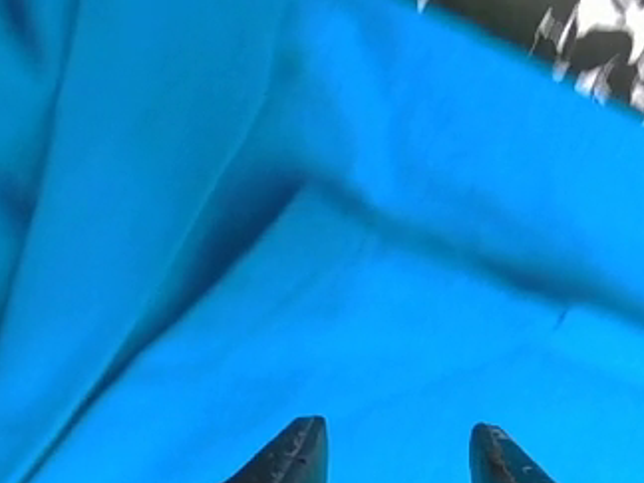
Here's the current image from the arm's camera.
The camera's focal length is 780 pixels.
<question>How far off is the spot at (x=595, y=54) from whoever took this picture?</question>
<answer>Depth: 23.4 cm.</answer>
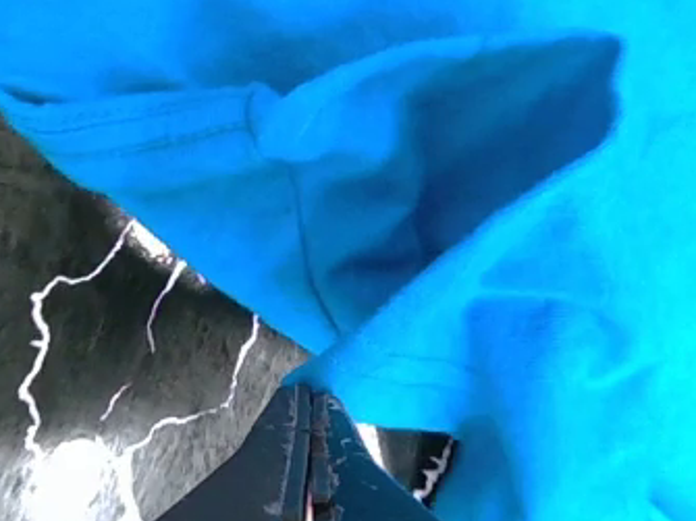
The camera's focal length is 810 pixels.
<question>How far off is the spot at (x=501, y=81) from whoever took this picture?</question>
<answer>Depth: 18.1 cm.</answer>
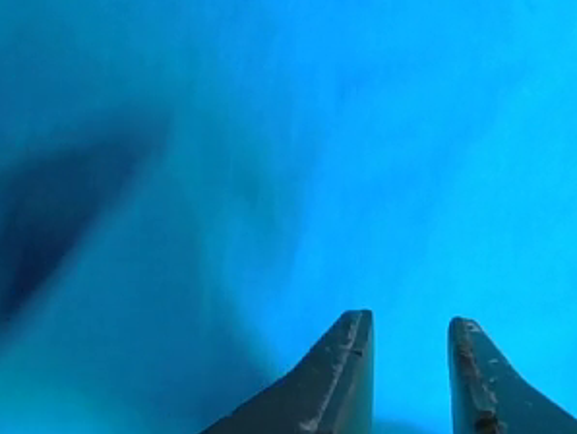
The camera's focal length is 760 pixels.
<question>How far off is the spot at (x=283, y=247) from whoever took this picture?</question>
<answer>Depth: 18.5 cm.</answer>
